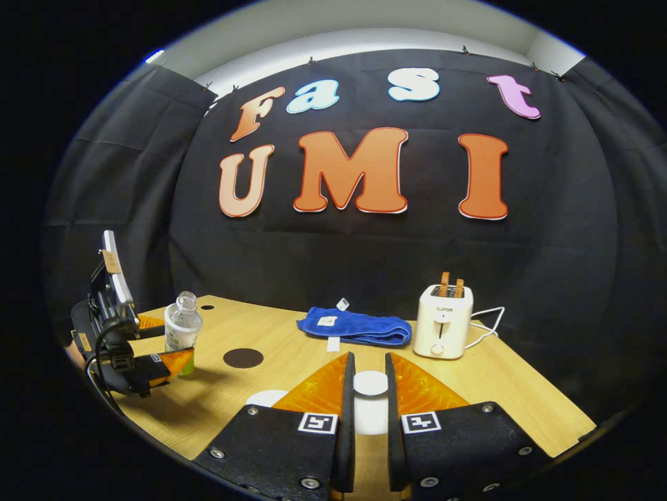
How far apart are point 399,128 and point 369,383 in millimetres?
729

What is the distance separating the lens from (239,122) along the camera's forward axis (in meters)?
0.866

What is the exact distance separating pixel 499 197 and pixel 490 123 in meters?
0.286

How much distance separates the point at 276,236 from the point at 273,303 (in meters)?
0.285

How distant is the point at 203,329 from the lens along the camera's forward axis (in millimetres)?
561

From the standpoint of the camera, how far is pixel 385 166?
1.988 ft

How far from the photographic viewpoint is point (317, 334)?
568 mm

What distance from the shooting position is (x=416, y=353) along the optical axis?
0.440 metres

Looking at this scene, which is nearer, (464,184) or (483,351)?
(483,351)

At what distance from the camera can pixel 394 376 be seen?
0.346 ft

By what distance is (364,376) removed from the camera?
0.113 metres

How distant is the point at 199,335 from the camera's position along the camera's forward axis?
521mm

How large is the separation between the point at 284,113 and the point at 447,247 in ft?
2.819

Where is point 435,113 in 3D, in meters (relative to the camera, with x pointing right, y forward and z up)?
(0.303, 0.528, 0.505)

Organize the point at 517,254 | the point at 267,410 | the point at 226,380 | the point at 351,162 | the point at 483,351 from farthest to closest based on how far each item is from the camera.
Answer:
the point at 351,162, the point at 517,254, the point at 483,351, the point at 226,380, the point at 267,410

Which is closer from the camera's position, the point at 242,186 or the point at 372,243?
the point at 372,243

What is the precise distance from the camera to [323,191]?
0.694 m

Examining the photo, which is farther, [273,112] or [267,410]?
[273,112]

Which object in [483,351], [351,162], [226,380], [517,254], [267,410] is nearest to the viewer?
[267,410]

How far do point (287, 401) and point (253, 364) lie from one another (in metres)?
0.406

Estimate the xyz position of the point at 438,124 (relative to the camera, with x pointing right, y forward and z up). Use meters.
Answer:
(0.303, 0.530, 0.450)

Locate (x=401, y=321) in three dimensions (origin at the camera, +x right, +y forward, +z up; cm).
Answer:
(18.7, 57.4, -22.8)

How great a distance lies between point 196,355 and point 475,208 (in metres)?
0.845
